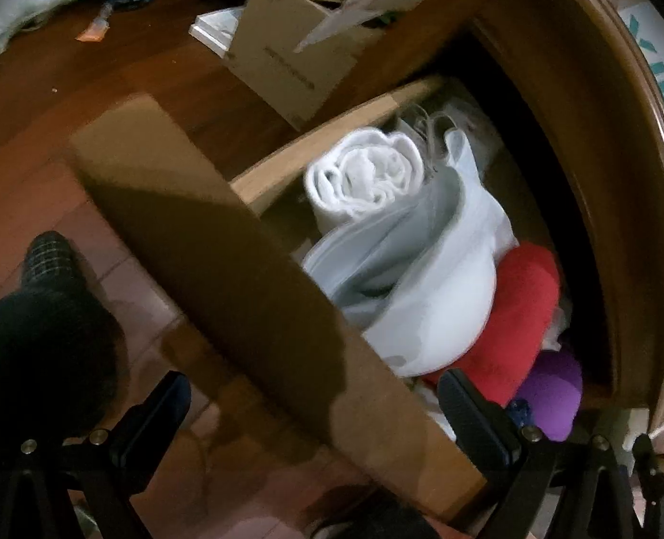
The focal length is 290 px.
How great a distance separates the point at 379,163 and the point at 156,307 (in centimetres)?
35.3

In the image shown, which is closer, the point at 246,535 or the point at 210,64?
the point at 246,535

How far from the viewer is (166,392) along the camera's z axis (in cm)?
7.6

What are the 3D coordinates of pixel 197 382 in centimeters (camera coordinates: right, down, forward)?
(-18.5, 15.5, 35.4)

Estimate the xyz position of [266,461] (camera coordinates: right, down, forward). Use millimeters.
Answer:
(-97, 294, 375)

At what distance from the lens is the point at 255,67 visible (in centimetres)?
42.8

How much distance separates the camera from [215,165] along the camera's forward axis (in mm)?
426

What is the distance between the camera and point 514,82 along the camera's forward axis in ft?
0.398

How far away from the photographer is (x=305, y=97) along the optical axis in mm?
424

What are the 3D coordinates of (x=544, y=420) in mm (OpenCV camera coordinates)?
(192, 128, 184)

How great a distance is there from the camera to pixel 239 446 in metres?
0.361

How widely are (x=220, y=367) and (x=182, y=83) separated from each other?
0.507m

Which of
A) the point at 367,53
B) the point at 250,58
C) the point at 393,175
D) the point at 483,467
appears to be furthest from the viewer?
the point at 250,58

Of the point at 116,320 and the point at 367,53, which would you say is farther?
the point at 116,320

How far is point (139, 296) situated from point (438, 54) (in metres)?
0.424

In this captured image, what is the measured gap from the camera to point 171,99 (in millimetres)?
402

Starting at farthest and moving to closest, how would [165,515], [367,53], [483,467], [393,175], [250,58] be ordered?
[250,58], [165,515], [367,53], [393,175], [483,467]

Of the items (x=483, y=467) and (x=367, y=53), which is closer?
(x=483, y=467)

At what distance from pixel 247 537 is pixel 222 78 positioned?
83.5 cm

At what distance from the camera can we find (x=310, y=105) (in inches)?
17.05

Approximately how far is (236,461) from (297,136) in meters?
0.567

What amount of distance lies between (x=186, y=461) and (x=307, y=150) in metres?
0.419

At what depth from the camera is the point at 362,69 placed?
17.8 centimetres
